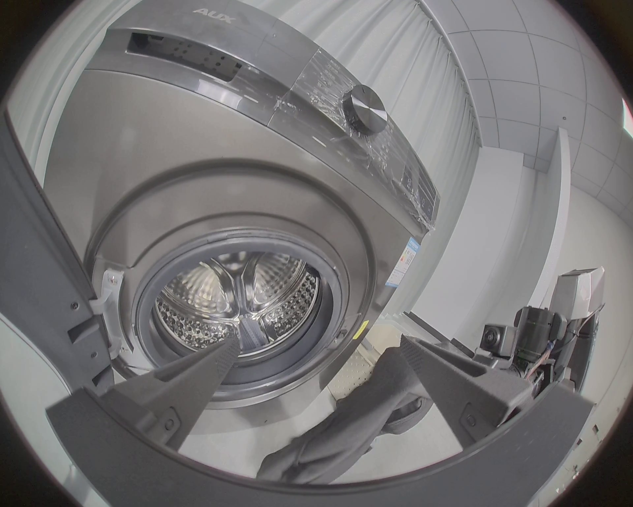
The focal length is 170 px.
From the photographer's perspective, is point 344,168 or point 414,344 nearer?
point 414,344

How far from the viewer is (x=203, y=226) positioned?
14.6cm

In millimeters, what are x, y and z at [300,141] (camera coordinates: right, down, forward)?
(-15, -106, 146)

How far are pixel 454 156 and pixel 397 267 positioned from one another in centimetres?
187.2

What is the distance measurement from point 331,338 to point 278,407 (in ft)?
0.92

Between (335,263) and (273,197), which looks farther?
(335,263)

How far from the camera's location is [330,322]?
303mm

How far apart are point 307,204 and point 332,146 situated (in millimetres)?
69

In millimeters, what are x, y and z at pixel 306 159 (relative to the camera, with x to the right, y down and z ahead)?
(-10, -92, 157)

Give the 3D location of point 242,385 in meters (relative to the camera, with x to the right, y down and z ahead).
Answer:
(-0.145, 0.259, 0.265)

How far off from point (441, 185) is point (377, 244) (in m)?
1.66

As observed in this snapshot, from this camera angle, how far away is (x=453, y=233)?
1.96 metres

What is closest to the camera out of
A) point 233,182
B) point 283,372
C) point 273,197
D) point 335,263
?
point 233,182

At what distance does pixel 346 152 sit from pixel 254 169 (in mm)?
101

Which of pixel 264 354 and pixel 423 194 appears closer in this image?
pixel 423 194

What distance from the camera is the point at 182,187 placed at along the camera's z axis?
122 millimetres

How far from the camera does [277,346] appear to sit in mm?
365

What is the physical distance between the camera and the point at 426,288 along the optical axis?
212.5 centimetres

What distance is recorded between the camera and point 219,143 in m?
0.12

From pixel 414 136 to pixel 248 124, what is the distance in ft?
4.21

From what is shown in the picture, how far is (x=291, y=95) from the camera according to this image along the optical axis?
11.9 cm

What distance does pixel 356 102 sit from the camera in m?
0.14

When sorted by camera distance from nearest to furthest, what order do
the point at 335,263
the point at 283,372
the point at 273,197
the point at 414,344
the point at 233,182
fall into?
the point at 414,344
the point at 233,182
the point at 273,197
the point at 335,263
the point at 283,372
